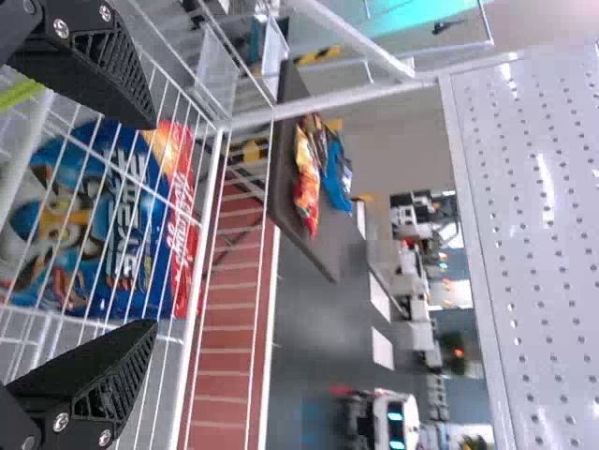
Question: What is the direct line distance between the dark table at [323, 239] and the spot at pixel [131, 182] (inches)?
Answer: 46.6

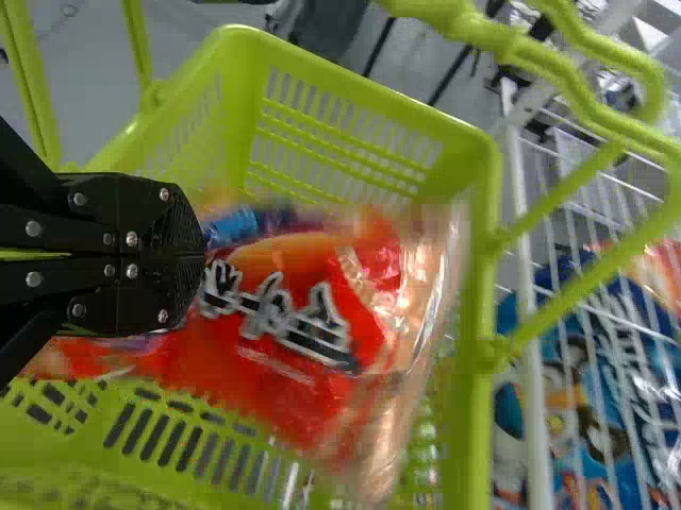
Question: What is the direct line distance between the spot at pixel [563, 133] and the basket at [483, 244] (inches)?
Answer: 88.0

